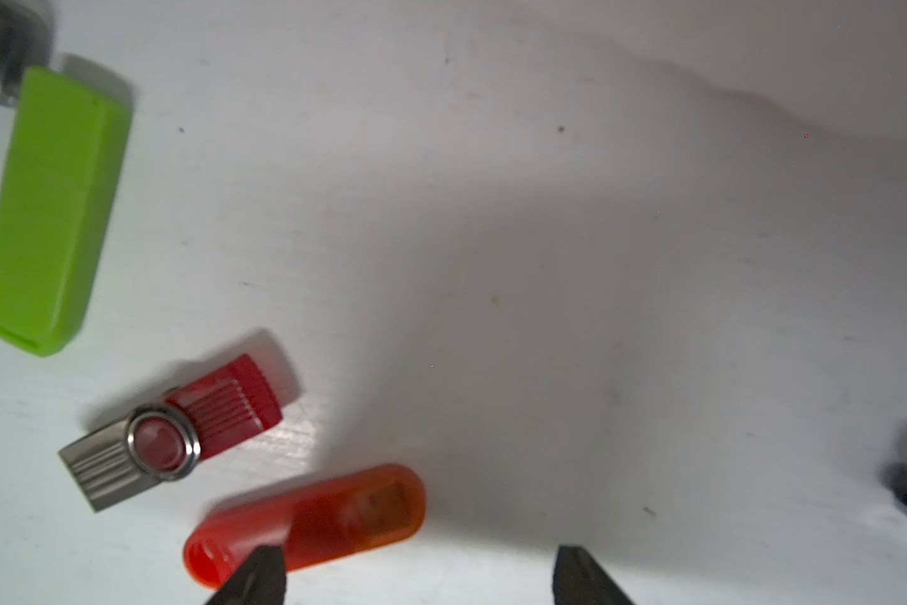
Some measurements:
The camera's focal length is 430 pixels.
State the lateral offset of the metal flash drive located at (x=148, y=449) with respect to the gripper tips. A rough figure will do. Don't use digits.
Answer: Left six centimetres.
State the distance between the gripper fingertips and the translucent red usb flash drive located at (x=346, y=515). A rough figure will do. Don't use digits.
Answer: Two centimetres.
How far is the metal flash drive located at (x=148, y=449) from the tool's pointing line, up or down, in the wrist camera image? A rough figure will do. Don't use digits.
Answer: Up two centimetres.
